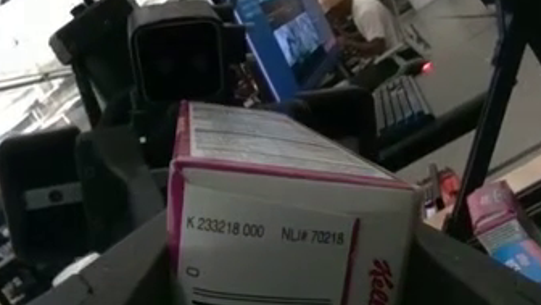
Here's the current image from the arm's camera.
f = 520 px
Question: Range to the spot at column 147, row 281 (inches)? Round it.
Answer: 3 in

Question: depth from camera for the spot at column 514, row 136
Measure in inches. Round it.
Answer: 106 in

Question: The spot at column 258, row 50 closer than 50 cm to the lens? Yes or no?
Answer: no

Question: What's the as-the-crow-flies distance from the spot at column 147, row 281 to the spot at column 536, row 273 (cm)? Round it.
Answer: 36 cm

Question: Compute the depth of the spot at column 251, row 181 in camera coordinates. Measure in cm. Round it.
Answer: 8 cm

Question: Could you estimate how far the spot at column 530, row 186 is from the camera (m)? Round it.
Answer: 0.69 m

